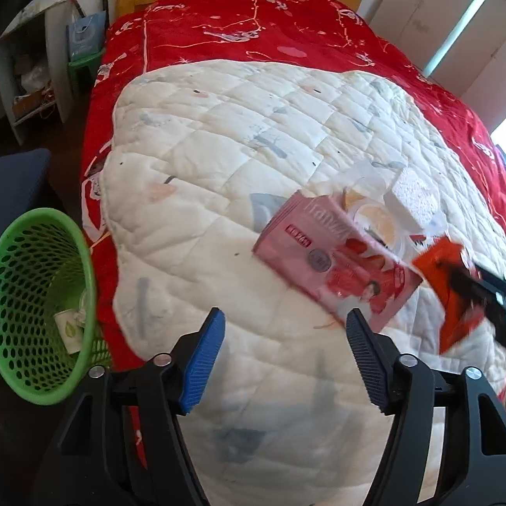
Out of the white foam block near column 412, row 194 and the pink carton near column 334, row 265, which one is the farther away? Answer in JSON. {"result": "white foam block"}
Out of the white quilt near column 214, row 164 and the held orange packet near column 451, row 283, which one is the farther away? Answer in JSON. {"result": "white quilt"}
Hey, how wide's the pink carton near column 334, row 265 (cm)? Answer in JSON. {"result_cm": 6.6}
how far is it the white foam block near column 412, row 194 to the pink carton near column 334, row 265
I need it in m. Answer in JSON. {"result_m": 0.125}
